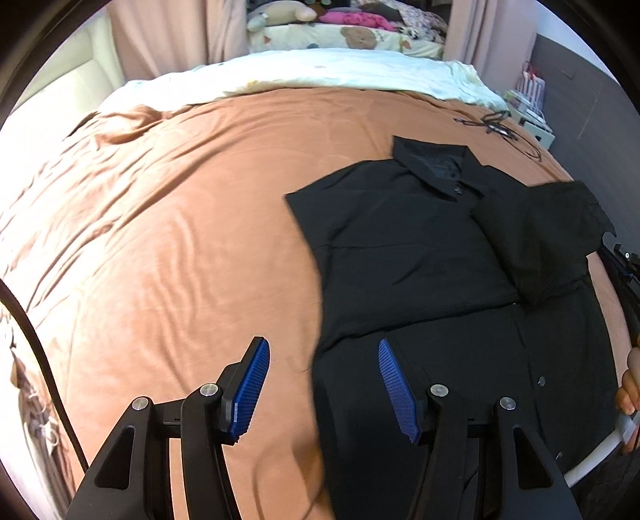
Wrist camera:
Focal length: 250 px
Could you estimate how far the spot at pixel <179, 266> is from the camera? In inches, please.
9.8 in
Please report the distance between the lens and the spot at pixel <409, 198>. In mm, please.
289 mm
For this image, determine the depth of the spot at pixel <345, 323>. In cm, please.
20.9 cm
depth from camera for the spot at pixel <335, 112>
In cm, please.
45.1 cm
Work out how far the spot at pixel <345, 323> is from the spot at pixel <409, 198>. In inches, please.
7.3 in
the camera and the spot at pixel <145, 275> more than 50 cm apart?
no
